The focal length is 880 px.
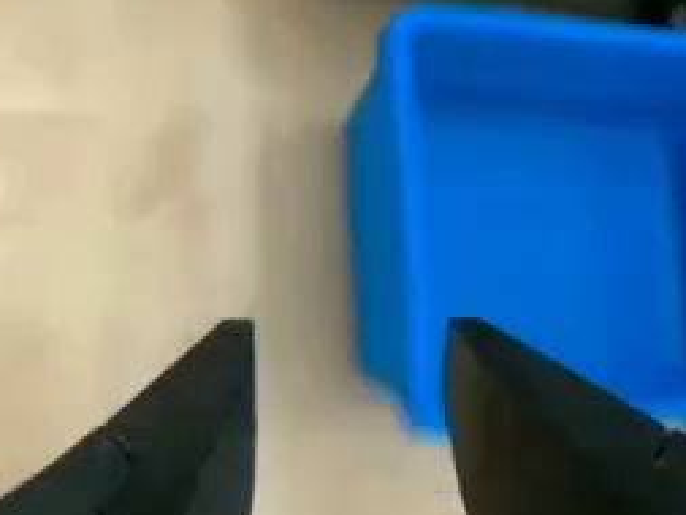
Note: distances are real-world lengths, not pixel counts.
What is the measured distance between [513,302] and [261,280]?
0.288 feet

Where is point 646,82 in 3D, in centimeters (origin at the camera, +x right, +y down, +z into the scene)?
(9.7, -5.7, 28.9)

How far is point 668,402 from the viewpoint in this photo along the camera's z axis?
25.8 cm

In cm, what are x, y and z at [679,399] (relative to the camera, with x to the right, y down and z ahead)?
(9.5, 4.0, 26.1)

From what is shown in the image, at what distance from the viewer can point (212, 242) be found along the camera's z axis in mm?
268

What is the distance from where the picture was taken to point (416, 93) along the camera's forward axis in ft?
0.934

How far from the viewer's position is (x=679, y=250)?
32.8cm

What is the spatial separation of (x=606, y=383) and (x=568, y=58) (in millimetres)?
107

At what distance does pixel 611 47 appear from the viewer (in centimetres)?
26.5

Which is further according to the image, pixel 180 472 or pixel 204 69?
pixel 204 69

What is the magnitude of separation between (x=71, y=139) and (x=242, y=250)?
0.062m

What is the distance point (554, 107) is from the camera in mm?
303

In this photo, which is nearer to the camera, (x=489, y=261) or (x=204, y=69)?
(x=204, y=69)

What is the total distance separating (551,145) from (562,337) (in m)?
0.067

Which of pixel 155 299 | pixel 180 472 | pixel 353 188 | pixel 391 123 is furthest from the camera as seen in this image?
pixel 353 188

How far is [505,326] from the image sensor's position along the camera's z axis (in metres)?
0.300

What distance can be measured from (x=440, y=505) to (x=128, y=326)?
115 mm

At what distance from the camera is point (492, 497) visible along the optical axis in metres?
0.092

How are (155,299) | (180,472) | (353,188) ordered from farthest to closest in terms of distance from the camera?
(353,188) > (155,299) > (180,472)

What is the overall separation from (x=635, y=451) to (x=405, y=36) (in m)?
0.178

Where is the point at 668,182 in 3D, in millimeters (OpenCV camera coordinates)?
(118, -28, 331)

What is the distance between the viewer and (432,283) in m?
0.294

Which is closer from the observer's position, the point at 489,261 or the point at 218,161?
the point at 218,161
